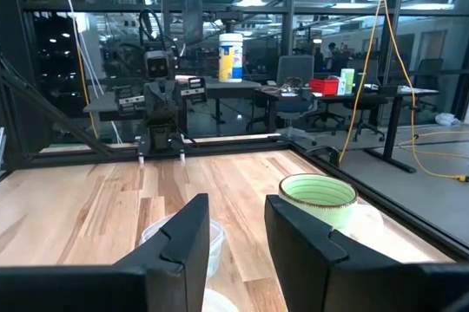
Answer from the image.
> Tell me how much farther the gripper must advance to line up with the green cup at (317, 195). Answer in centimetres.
23.2
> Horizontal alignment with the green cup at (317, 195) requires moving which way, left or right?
right
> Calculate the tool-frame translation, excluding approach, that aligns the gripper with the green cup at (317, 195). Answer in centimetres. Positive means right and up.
[12.4, -12.1]
